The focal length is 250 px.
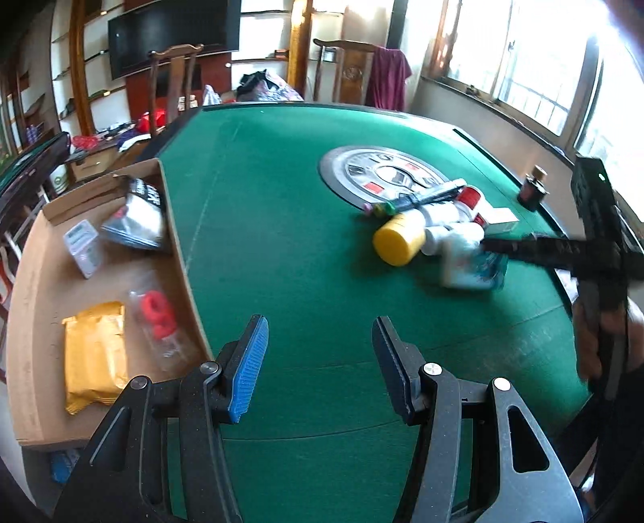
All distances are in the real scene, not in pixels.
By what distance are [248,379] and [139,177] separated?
30.9 centimetres

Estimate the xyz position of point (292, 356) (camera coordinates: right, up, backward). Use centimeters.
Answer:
(-1.9, -6.6, -16.8)

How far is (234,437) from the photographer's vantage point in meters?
0.124

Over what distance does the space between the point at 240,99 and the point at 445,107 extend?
5.300 feet

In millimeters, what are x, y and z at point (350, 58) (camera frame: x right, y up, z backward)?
(167, 1088, -981)

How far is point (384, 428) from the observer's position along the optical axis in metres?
0.136

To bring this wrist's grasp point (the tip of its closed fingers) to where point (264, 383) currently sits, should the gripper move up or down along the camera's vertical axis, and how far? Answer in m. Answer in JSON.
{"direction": "down", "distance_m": 0.047}

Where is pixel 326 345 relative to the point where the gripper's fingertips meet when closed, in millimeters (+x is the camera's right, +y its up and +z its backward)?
(6, -26, -45)

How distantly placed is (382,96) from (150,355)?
1.404 metres

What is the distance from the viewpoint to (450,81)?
1.379 m

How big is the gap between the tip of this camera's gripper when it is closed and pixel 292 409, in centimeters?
6.5

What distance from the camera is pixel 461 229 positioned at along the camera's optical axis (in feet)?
0.742

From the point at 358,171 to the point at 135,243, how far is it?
30.5cm

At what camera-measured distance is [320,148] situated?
39.6 centimetres

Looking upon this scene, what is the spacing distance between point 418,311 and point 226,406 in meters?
0.181

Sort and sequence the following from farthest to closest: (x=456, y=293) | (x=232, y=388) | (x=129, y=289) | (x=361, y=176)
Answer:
1. (x=361, y=176)
2. (x=456, y=293)
3. (x=129, y=289)
4. (x=232, y=388)

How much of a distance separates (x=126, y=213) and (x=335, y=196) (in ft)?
0.774

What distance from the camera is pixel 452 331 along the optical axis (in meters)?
0.190

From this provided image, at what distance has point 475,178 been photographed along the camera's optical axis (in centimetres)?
41.5

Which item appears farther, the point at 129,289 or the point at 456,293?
the point at 456,293

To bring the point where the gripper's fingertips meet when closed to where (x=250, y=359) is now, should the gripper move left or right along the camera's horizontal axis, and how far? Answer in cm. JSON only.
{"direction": "left", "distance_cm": 2.6}

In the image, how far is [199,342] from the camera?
15.6 centimetres

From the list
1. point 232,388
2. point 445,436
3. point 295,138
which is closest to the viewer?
point 445,436

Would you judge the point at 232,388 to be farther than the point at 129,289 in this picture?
No

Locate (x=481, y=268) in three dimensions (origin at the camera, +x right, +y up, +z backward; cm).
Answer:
(16.3, -0.5, -21.0)

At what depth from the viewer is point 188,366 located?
0.145m

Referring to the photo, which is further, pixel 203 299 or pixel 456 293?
pixel 456 293
